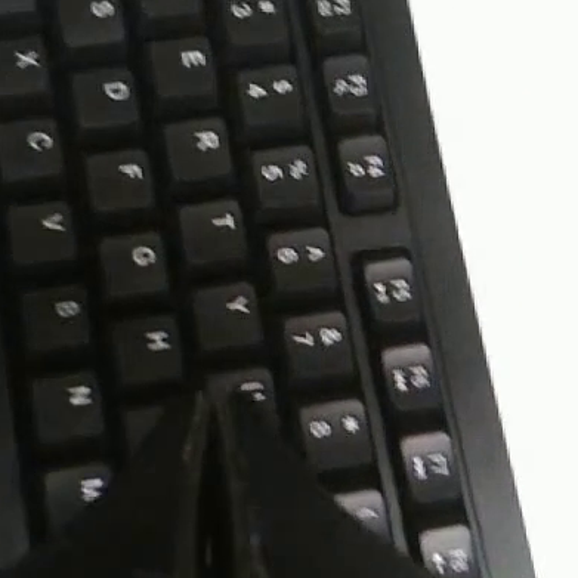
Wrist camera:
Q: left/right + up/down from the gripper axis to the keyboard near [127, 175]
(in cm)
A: Shift 1.8 cm left and 3.7 cm up.
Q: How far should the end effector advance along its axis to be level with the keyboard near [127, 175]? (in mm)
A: 64 mm.
